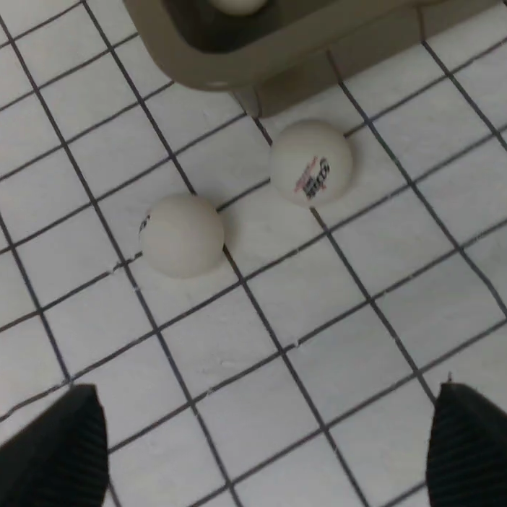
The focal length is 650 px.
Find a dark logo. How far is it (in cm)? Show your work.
Location: (310, 183)
Edges: (305, 194), (327, 159)
Size in pixels = sqrt((327 - 305)^2 + (194 - 159)^2) = 41 px
Physical size ≈ 1.9 cm
Distance = focal length * physical size / size in pixels = 650 * 1.9 / 41 = 30.1 cm
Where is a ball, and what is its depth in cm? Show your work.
Location: (181, 233)
Edges: (139, 236), (224, 236)
Size in pixels = 224 - 139 = 85 px
Physical size ≈ 3.9 cm
Distance = focal length * physical size / size in pixels = 650 * 3.9 / 85 = 29.8 cm
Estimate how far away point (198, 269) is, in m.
0.308
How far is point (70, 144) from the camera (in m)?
0.355
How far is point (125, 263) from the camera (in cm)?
32.9
